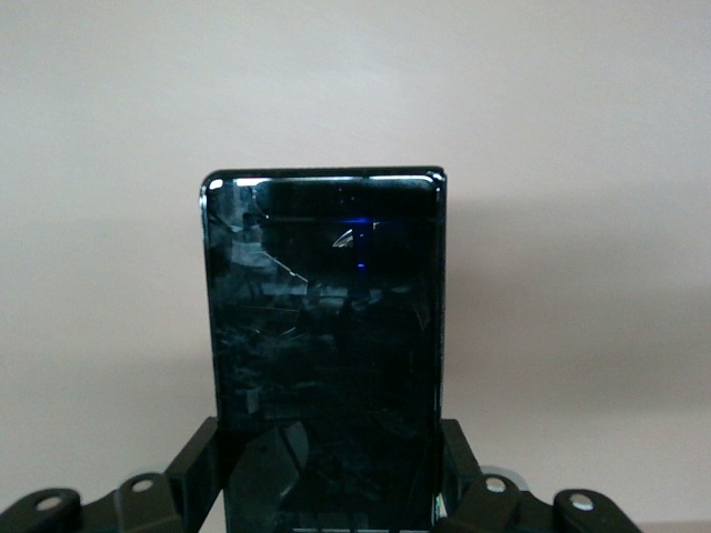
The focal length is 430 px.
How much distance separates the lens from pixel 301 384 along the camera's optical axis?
0.464 ft

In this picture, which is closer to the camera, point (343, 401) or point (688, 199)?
point (343, 401)

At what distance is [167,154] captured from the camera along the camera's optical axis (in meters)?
0.272

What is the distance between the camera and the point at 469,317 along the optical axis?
0.300 m

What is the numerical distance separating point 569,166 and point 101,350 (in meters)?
0.344

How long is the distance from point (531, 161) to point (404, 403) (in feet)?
0.648

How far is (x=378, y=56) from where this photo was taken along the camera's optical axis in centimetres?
25.6

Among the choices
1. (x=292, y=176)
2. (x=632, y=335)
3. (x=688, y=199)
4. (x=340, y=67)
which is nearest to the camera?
(x=292, y=176)

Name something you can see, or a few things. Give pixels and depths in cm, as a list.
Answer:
- longer black slab phone [326, 356]: 14.0 cm

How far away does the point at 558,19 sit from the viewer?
0.822 ft

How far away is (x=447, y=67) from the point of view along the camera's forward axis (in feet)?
0.846

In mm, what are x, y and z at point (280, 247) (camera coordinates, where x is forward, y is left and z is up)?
(134, 24, 8)

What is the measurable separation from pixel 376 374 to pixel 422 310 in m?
0.026

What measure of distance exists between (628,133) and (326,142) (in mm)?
190

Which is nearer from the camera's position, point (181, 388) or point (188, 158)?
point (188, 158)

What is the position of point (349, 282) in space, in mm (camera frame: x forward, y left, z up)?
(135, 3, -4)

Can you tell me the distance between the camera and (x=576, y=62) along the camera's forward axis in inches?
10.11

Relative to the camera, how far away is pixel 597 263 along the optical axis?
0.952 ft
